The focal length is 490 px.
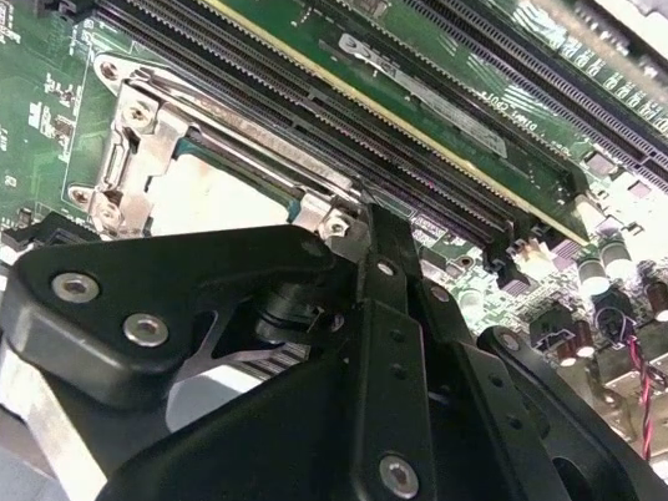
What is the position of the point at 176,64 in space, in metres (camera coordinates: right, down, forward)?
(-0.045, -0.053, 0.141)

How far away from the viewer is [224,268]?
0.092m

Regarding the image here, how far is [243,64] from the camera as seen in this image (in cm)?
13.5

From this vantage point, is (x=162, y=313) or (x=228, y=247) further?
(x=228, y=247)

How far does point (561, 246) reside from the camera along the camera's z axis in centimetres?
13.5

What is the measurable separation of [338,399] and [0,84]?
15.4 cm

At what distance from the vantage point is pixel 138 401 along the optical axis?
7.0 centimetres

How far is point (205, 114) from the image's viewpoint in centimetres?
14.8

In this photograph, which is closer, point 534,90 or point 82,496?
point 82,496

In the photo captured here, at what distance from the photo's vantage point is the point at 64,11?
123mm

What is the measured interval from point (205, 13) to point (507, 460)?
0.408 ft

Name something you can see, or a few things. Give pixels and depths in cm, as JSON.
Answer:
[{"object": "cpu", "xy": [207, 203], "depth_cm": 16.5}]

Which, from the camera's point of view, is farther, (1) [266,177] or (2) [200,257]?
(1) [266,177]

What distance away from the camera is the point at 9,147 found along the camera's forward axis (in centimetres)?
17.5

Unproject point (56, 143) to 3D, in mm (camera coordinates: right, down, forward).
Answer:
(-95, -36, 170)

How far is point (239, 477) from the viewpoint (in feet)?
0.199

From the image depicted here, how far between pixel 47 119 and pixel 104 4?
5.3 cm

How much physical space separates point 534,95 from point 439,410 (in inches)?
3.11
